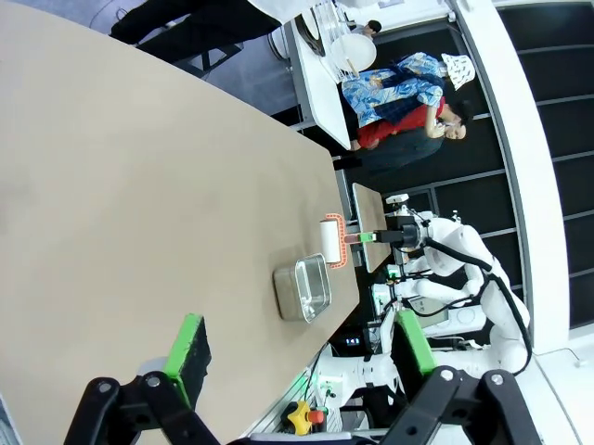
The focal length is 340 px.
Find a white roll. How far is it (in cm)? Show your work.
Position in the image: (330, 236)
Endpoints: (329, 219), (332, 262)
Apparent span = sqrt((332 - 329)^2 + (262 - 219)^2) = 43 px
Physical span: about 10.3 cm
Depth = focal length * physical span / apparent span = 340 * 10.3 / 43 = 81.4 cm
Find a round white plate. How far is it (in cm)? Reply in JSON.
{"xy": [355, 46], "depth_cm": 156.9}
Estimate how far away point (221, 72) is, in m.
2.178
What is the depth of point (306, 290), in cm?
78.7
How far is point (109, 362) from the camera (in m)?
0.291
